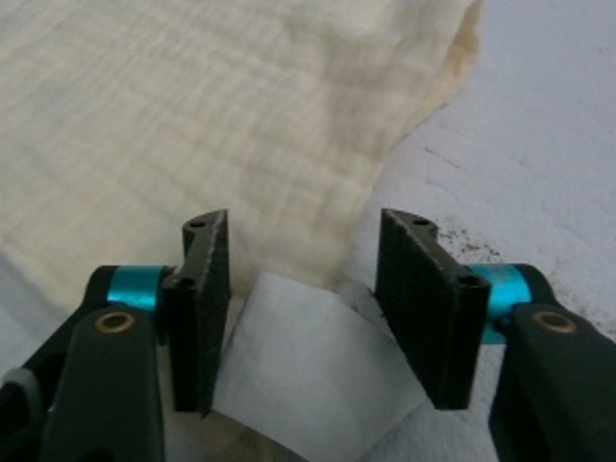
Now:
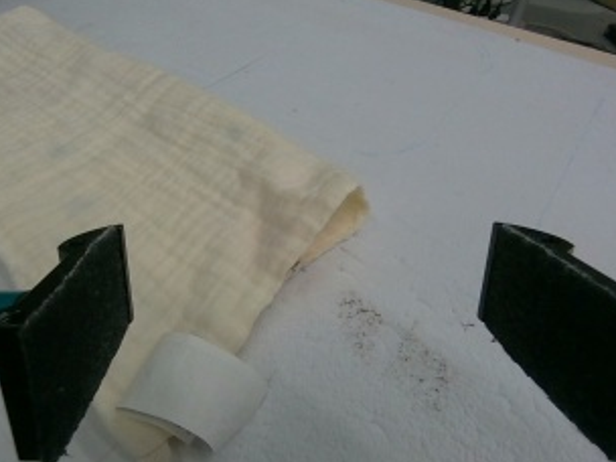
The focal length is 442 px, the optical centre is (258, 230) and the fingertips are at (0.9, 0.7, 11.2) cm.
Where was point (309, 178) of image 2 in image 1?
[395, 16]
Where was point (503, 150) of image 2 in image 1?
out of view
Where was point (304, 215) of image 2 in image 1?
[404, 59]
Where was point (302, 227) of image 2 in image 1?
[404, 77]
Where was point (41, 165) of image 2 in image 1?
out of view
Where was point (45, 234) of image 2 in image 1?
[4, 139]
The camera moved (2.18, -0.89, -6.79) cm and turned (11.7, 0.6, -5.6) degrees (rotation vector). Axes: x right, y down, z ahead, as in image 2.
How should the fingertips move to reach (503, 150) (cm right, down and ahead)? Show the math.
Same point in image 1: out of view, so can't triangulate
Estimated depth ≈ 24.6 cm
Right of the camera = (x - centre x) * depth / focal length = (503 - 258) * 24.6 / 442 = 13.6 cm
Down from the camera = (y - centre y) * depth / focal length = (150 - 230) * 24.6 / 442 = -4.5 cm
Offset = (right, down, depth) - fingertips = (13.6, -4.5, 24.6) - (0.9, 0.7, 11.2) = (12.7, -5.2, 13.4) cm
Between the fingers? no
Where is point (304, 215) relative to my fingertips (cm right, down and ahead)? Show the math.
Same point in image 1: (404, 59)
Lens distortion: small
Without the rotation = (404, 59) rotated by (-11.7, -0.6, 5.6) degrees = (402, 170)
Parallax in x = 402 - 304 = 98 px
Pixels from centre = 402 - 258 = 144 px
Depth = (focal length * move right - pixels from centre * move ahead) / parallax = (442 * 2.18 - 144 * (-6.79)) / 98 = (963.56 - (-977.76)) / 98 = 1941.32 / 98 = 19.8 cm
Right of the camera = (x - centre x) * depth / focal length = (304 - 258) * 19.8 / 442 = 2.1 cm
Down from the camera = (y - centre y) * depth / focal length = (215 - 230) * 19.8 / 442 = -0.7 cm
Offset = (right, down, depth) - fingertips = (2.1, -0.7, 19.8) - (0.9, 0.7, 11.2) = (1.2, -1.4, 8.6) cm
Between the fingers? no
